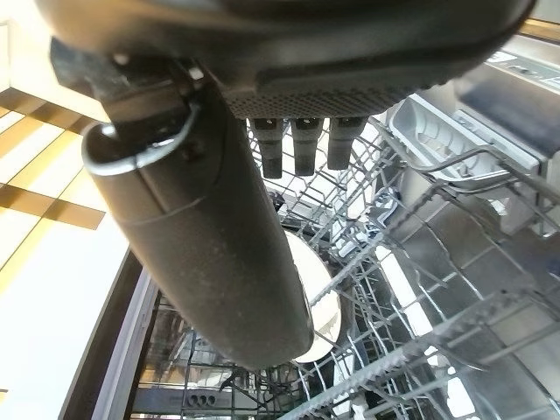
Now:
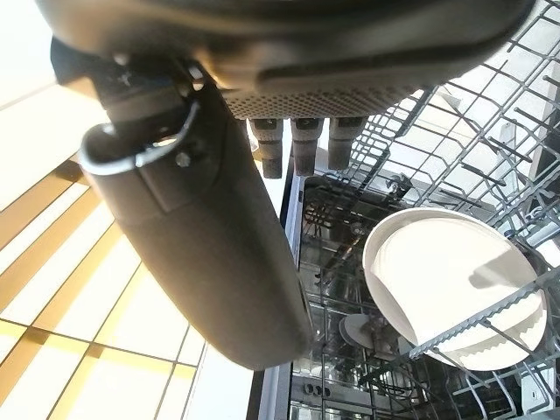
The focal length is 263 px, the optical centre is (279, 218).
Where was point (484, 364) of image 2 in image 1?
[314, 357]
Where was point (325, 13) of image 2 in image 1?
on the gripper
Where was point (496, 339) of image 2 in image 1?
[324, 335]
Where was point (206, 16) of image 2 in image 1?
on the gripper
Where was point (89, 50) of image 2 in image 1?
on the gripper
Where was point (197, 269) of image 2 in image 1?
on the gripper
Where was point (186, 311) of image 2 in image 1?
on the gripper
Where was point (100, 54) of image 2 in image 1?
on the gripper
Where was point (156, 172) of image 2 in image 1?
on the gripper
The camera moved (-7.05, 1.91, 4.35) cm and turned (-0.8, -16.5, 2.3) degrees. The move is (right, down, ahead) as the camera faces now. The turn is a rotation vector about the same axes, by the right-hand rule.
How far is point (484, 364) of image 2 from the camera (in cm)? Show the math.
In image 1: (314, 357)
Lens distortion: small
With the camera's turn undone = (314, 357) rotated by (0.8, 16.5, -2.3) degrees = (402, 361)
Shift in x = 402 - 484 = -82 px
Pixels from centre = 402 - 279 = 123 px
Depth = (focal length × move right - pixels from centre × move ahead) / shift = (263 × (-7.05) - 123 × 4.35) / (-82) = (-1854.15 - 535.05) / (-82) = -2389.2 / (-82) = 29.1 cm
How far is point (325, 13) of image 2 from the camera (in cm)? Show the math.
In image 1: it moves with the camera, so can't triangulate
Depth by eye ≈ 4.3 cm
